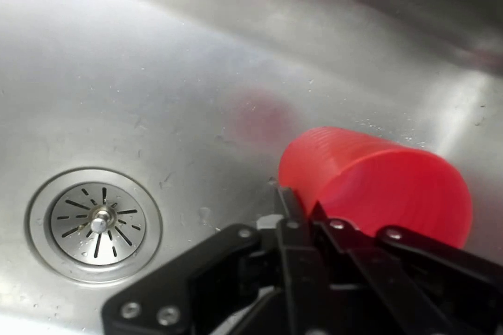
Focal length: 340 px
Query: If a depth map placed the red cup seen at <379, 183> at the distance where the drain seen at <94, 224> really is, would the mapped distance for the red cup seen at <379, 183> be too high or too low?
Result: too high
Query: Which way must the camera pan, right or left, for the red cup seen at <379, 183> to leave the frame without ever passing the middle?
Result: left
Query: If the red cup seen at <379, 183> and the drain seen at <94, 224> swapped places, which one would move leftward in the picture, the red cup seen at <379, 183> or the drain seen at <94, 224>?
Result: the red cup
